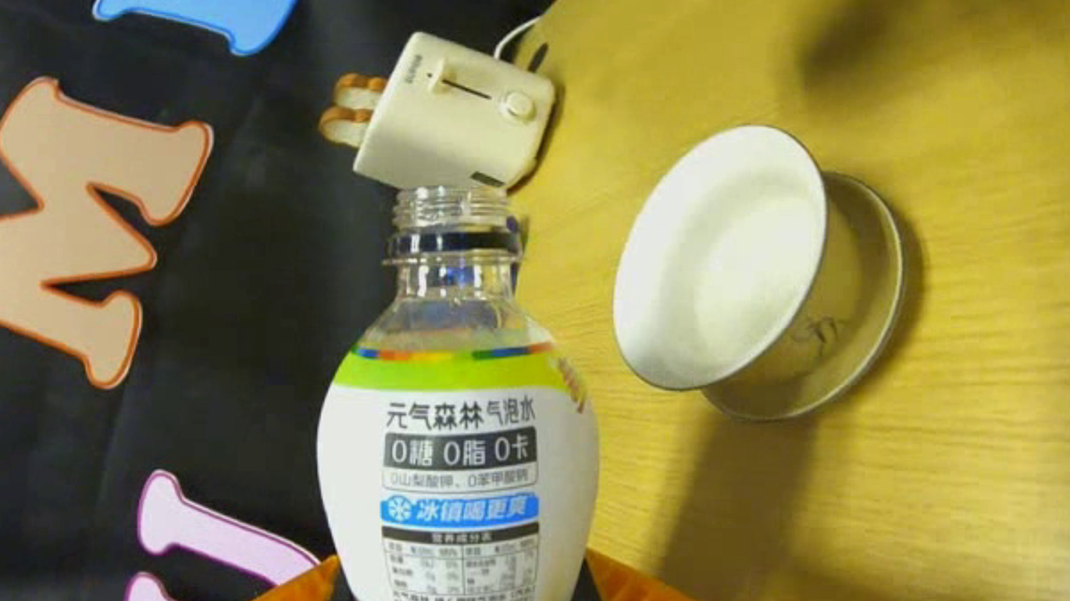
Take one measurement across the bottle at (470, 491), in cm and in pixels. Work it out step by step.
Real size ≈ 5.1 cm
Edge pixels: (321, 491), (594, 491)
Size in pixels = 594 - 321 = 273 px
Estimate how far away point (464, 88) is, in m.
0.45
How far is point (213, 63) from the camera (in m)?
0.62
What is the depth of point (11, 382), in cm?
51.8
